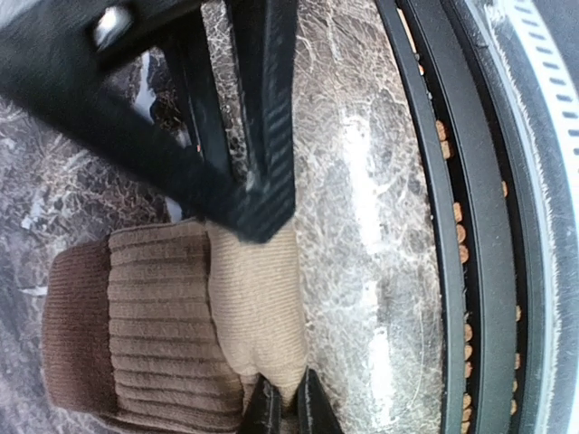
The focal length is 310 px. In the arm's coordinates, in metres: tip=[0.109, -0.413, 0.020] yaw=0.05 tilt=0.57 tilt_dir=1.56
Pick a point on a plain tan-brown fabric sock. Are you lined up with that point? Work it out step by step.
Plain tan-brown fabric sock: at (254, 278)
Going straight down, the gripper lands at: (289, 382)
Gap right in the picture ≈ -0.009 m
Gap up in the picture ≈ 0.036 m
Picture right, in the arm's axes = (cos(yaw), sin(yaw)) = (cos(0.05), sin(0.05)) = (0.999, 0.050)
Picture up, in the arm's axes = (-sin(yaw), cos(yaw)) = (-0.050, 0.999)
Move = gap right × picture right + gap up × picture up = -0.009 × (0.999, 0.050) + 0.036 × (-0.050, 0.999) = (-0.011, 0.036) m
New position = tip + move = (0.109, -0.413) + (-0.011, 0.036) = (0.098, -0.377) m
Distance to move = √((-0.011)² + 0.036²) = 0.038 m
Lined up (within 0.02 m)? 0.038 ≥ 0.02, so no
